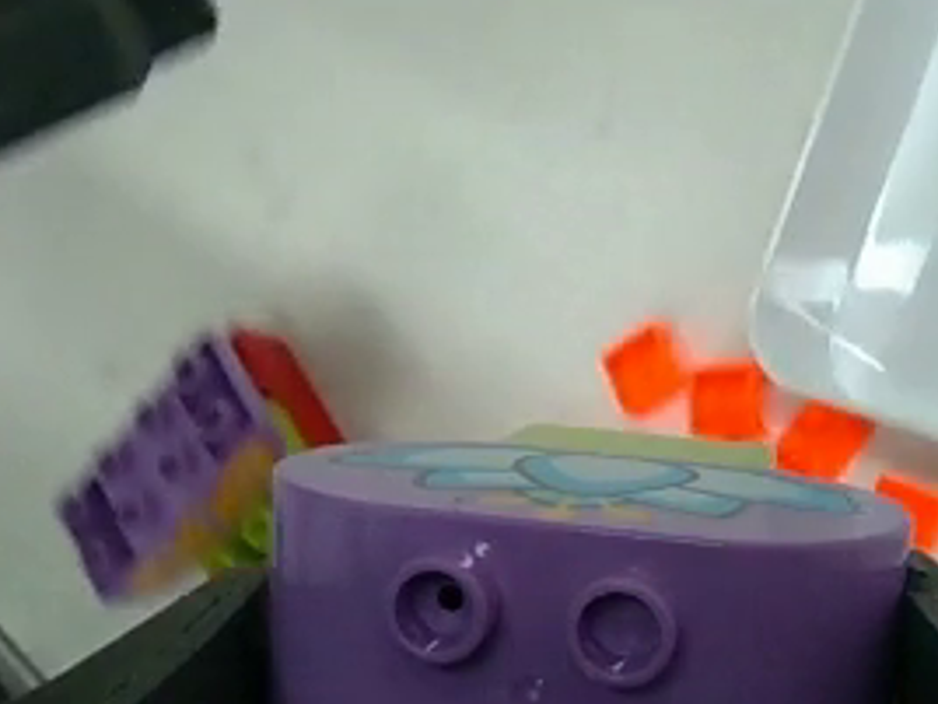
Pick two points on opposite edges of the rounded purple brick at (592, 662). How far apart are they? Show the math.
True size ≈ 5.6 cm
Endpoints: (274, 633), (888, 689)
Size in the image = √((888 - 274)² + (689 - 633)²) = 617 px
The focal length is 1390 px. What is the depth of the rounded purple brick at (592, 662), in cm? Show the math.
Distance = focal length × true size / size in the image = 1390 × 5.6 / 617 = 12.6 cm
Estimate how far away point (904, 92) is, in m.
0.293
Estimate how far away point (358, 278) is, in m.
0.379
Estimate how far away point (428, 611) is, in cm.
12.0
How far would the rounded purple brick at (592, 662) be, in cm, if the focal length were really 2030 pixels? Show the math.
Distance = focal length × true size / size in the image = 2030 × 5.6 / 617 = 18.4 cm
